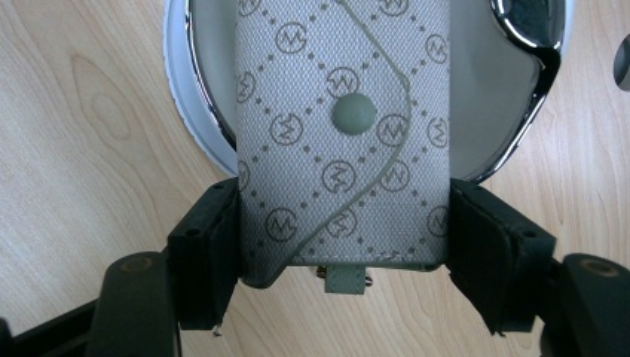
> how far away is the grey patterned key pouch @ <342, 134> from the camera in this shot
In inches, please. Roughly is fine.
3 inches
> Find the depth of pixel <428, 51>. In inches, please. Roughly is fine.
3 inches
> what depth is pixel <566, 223> at
In inches, please. Roughly is fine.
12 inches
> What's the distance from my viewpoint to pixel <489, 84>, in inches? Roughly is fine.
5 inches
